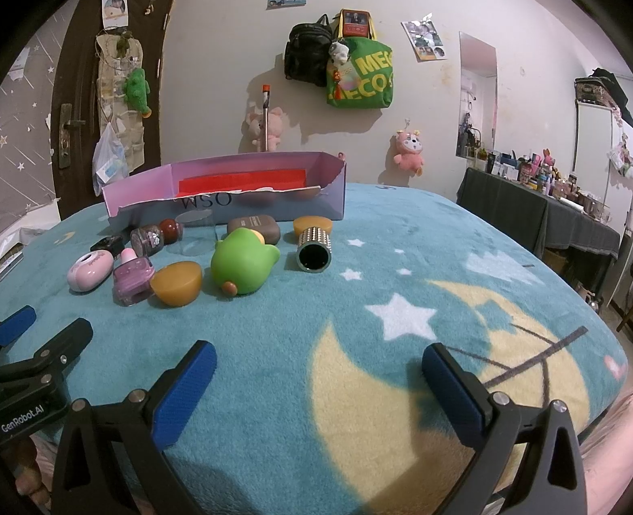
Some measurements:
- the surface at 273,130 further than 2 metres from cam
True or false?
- False
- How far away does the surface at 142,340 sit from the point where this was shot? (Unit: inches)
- Approximately 4.4 inches
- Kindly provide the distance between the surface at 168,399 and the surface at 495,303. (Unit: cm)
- Approximately 19.8 centimetres
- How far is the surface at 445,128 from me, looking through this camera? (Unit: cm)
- Approximately 115.5 centimetres
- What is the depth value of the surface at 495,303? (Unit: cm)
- Approximately 14.3 centimetres
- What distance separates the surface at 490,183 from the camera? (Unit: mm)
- Approximately 1020 millimetres
